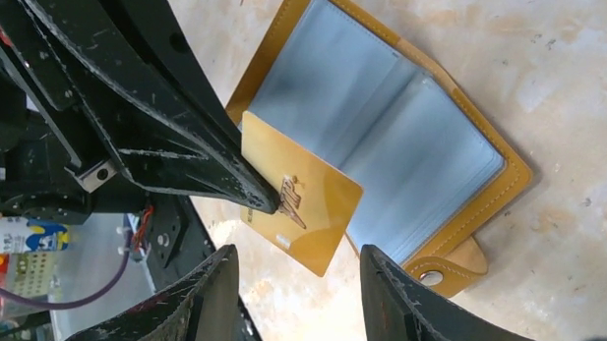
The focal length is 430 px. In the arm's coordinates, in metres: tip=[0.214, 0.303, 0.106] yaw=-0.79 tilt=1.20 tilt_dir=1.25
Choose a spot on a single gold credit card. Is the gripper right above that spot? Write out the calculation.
Single gold credit card: at (302, 202)
Going straight down, the gripper lands at: (434, 251)
Offset right in the image ≈ -0.018 m
Offset up in the image ≈ 0.020 m
Image right, in the arm's axes = (cos(yaw), sin(yaw)) = (cos(-0.79), sin(-0.79)) = (0.704, -0.710)
Image up, in the arm's axes = (-sin(yaw), cos(yaw)) = (0.710, 0.704)
Move = offset right * image right + offset up * image up = -0.018 * (0.704, -0.710) + 0.020 * (0.710, 0.704) = (0.002, 0.027) m
Goal = tip + move = (0.214, 0.303) + (0.002, 0.027) = (0.216, 0.330) m
Distance to move = sqrt(0.002^2 + 0.027^2) = 0.027 m
Lined up (within 0.02 m)? 0.027 >= 0.02, so no
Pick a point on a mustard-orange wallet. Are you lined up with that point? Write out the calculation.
Mustard-orange wallet: at (405, 124)
Going straight down, the gripper lands at: (434, 251)
Offset right in the image ≈ -0.009 m
Offset up in the image ≈ 0.064 m
Image right, in the arm's axes = (cos(yaw), sin(yaw)) = (cos(-0.79), sin(-0.79)) = (0.704, -0.710)
Image up, in the arm's axes = (-sin(yaw), cos(yaw)) = (0.710, 0.704)
Move = offset right * image right + offset up * image up = -0.009 * (0.704, -0.710) + 0.064 * (0.710, 0.704) = (0.039, 0.051) m
Goal = tip + move = (0.214, 0.303) + (0.039, 0.051) = (0.253, 0.354) m
Distance to move = sqrt(0.039^2 + 0.051^2) = 0.064 m
Lined up (within 0.02 m)? 0.064 >= 0.02, so no
